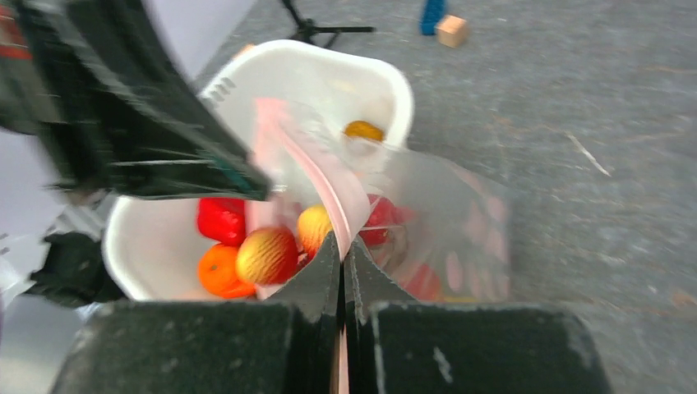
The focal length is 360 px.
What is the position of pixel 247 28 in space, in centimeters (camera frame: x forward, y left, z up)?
(77.1, 21.6, 37.1)

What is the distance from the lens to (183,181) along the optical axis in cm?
19.9

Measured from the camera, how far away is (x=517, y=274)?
0.372m

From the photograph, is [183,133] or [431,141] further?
[431,141]

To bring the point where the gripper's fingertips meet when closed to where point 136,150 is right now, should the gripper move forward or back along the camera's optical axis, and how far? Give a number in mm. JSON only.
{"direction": "forward", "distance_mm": 34}

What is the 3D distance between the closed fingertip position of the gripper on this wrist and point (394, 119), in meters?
0.207

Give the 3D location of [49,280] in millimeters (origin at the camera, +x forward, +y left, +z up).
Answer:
(423, 357, -99)

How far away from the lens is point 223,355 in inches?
1.23

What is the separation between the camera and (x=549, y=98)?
44.5 centimetres

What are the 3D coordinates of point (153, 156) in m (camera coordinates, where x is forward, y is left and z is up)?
(0.189, 0.103, 0.022)

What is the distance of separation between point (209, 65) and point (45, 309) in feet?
1.811

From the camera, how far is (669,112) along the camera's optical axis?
38.7 centimetres

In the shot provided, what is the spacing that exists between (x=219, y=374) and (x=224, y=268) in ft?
1.449

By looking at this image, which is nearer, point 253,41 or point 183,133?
point 183,133

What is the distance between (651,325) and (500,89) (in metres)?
0.312

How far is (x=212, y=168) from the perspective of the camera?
0.193 meters

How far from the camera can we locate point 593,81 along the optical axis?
1.419ft

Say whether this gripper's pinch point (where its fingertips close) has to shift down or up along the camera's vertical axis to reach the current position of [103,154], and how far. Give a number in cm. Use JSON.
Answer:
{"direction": "up", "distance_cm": 3.8}

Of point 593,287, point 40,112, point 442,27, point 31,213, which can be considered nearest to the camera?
point 40,112

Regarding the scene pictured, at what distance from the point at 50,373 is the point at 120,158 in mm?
581

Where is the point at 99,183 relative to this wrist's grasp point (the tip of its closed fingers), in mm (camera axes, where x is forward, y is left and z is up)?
(36, 129, 25)

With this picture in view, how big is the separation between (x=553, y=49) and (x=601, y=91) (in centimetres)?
9.1

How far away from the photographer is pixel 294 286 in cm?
8.8

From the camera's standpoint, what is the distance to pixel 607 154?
0.391 m

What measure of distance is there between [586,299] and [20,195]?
908 millimetres

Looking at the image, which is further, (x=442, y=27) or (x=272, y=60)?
(x=442, y=27)

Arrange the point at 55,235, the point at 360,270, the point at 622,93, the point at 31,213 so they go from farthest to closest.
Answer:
the point at 31,213 > the point at 55,235 > the point at 622,93 > the point at 360,270
